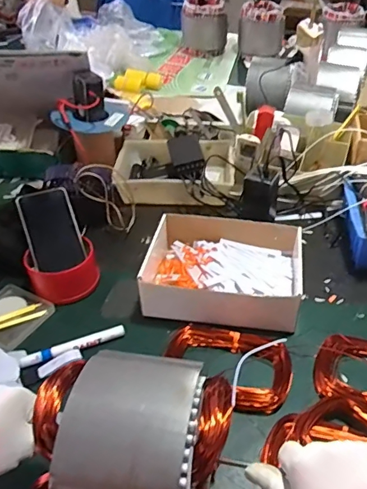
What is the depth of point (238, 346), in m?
0.606
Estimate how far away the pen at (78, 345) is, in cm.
64.0
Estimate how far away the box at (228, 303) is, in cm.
73.2
